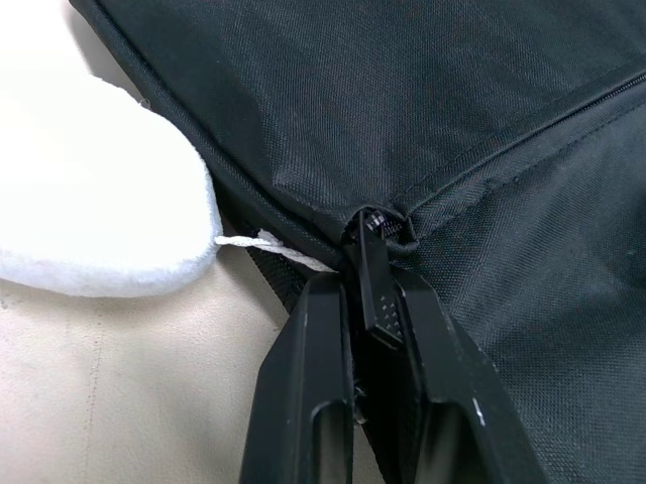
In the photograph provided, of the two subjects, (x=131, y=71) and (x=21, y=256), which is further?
(x=131, y=71)

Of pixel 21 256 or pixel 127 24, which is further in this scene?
pixel 127 24

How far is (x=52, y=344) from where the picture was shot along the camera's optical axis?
96mm

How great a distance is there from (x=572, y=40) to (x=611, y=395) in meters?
0.122

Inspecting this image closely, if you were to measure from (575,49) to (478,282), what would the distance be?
0.338 feet

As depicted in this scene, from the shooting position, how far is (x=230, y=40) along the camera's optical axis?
0.115 metres

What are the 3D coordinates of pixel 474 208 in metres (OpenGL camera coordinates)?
(0.039, 0.009, -0.103)

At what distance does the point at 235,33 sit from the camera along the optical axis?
11.6 cm

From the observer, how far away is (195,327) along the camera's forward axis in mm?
105

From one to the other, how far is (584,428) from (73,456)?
0.388 ft

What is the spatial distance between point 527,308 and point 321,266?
58 mm

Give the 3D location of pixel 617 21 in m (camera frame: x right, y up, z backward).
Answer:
(0.119, 0.090, -0.161)

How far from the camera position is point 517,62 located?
13.0cm

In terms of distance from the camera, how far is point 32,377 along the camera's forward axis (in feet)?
0.302

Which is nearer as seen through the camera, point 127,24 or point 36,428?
point 36,428

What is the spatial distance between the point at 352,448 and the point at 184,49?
0.116m

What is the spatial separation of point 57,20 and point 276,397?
0.182 metres

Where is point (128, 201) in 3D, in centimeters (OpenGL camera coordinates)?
(-4.7, 1.0, -9.5)

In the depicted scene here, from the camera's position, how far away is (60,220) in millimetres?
88

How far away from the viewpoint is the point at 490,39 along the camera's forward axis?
0.133 meters

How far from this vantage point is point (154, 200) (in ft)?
0.320
